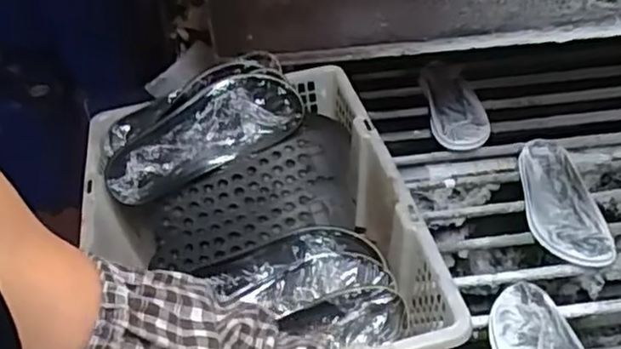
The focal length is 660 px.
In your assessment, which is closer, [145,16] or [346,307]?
[346,307]

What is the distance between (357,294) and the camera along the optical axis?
2.164ft

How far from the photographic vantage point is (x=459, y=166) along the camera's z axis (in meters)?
1.08

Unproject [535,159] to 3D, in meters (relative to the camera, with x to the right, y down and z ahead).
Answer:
(0.348, -0.023, 1.014)

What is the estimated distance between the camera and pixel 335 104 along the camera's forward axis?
0.93 meters

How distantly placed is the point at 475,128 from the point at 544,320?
393 mm

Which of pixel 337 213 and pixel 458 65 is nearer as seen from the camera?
pixel 337 213

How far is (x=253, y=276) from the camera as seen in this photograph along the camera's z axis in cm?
71.4

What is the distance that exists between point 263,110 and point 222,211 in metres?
0.13

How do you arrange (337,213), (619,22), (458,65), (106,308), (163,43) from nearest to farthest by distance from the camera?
(106,308), (337,213), (619,22), (458,65), (163,43)

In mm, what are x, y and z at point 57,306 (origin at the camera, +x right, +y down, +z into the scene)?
(-114, 59, 295)

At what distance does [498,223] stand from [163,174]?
0.51 meters

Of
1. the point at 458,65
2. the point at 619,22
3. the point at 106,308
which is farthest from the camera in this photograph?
the point at 458,65

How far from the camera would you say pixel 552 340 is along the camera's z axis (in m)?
0.77

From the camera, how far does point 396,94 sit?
1.22 meters

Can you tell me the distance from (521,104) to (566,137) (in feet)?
0.34

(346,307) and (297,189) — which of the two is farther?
(297,189)

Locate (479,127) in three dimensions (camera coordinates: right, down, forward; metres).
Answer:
(0.279, -0.078, 1.084)

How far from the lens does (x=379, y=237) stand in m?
0.82

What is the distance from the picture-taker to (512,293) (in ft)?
2.66

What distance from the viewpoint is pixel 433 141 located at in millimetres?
1122

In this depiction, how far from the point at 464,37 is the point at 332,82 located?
20.0 centimetres

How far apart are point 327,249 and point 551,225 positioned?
1.170ft
